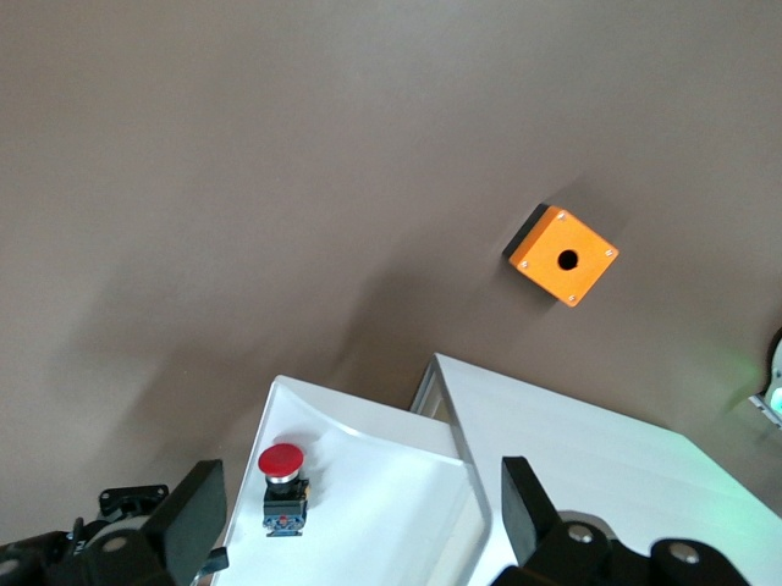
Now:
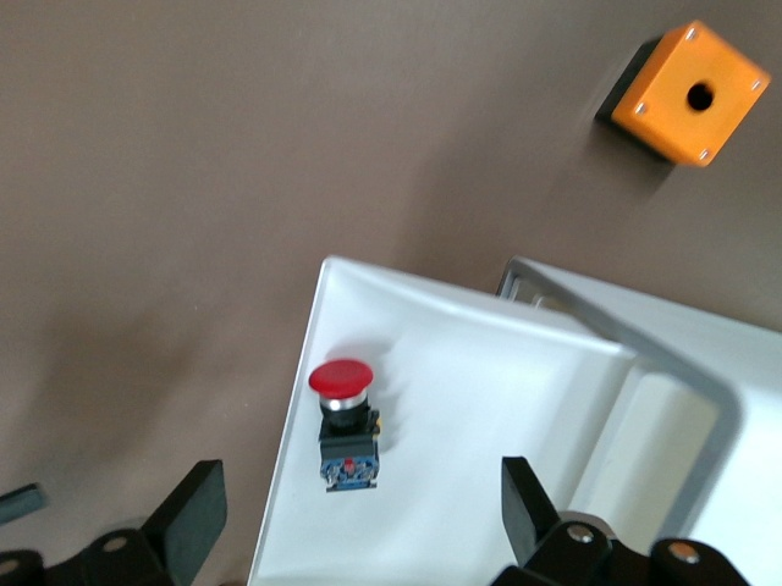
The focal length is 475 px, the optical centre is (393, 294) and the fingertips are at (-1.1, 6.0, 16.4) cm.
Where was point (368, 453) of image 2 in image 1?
[297, 512]
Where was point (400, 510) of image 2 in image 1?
[321, 550]
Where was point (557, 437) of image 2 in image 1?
[434, 509]
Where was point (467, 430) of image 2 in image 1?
[371, 498]
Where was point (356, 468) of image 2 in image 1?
[288, 522]
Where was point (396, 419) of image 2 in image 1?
[322, 485]
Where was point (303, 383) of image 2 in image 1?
[255, 459]
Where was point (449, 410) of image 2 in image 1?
[359, 483]
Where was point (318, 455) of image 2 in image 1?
[261, 512]
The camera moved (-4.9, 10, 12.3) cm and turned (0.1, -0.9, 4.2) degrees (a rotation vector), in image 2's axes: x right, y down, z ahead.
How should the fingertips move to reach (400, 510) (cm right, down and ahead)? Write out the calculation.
Same point in image 1: (321, 550)
Lens distortion: small
Corrected for the turn = (321, 550) rotated by (-0.1, 0.9, -4.2) degrees = (347, 555)
Shift in x = 347 - 400 = -53 px
Pixels from centre = 347 - 393 = -46 px
Depth = (focal length × move right - pixels from centre × move ahead) / shift = (475 × (-4.9) - (-46) × 12.3) / (-53) = (-2327.5 - (-565.8)) / (-53) = -1761.7 / (-53) = 33.2 cm
Right of the camera = (x - centre x) × depth / focal length = (400 - 393) × 33.2 / 475 = 0.5 cm
Down from the camera = (y - centre y) × depth / focal length = (510 - 294) × 33.2 / 475 = 15.1 cm
Offset = (right, down, depth) - fingertips = (0.5, 15.1, 33.2) - (-1.1, 6.0, 16.4) = (1.6, 9.1, 16.8) cm
Would the fingertips close on that exact spot? no
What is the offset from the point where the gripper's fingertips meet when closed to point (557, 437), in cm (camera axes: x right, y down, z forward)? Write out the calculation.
Same point in image 1: (434, 509)
Lens distortion: small
Corrected for the turn = (434, 509) rotated by (-0.1, 0.9, -4.2) degrees = (457, 507)
Shift in x = 457 - 557 = -100 px
Pixels from centre = 457 - 393 = 64 px
Depth = (focal length × move right - pixels from centre × move ahead) / shift = (475 × (-4.9) - 64 × 12.3) / (-100) = (-2327.5 - 787.2) / (-100) = -3114.7 / (-100) = 31.1 cm
Right of the camera ≈ 10.9 cm
Down from the camera ≈ 9.5 cm
Offset = (right, down, depth) - fingertips = (10.9, 9.5, 31.1) - (-1.1, 6.0, 16.4) = (12.0, 3.5, 14.7) cm
Would the fingertips close on that exact spot? no
